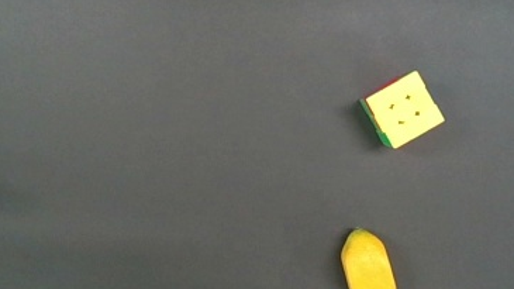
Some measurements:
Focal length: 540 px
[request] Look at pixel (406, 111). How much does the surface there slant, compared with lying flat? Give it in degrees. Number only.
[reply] 2
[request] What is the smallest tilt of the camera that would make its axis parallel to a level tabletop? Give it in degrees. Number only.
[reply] 85
